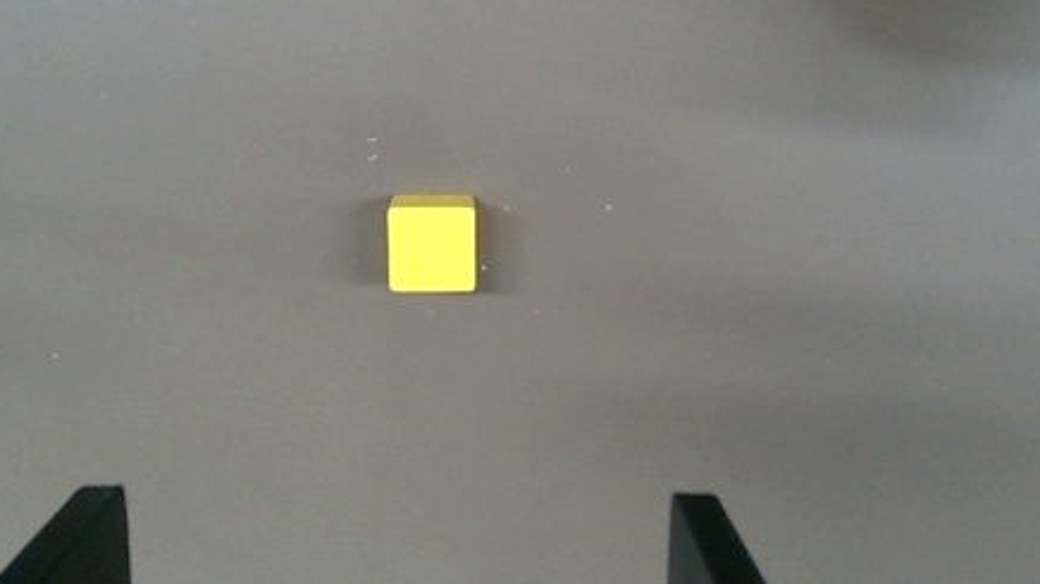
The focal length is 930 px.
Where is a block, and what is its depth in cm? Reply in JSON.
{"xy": [432, 244], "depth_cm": 52.4}
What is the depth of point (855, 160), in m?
0.567
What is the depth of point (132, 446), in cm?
59.9
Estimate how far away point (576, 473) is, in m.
0.599
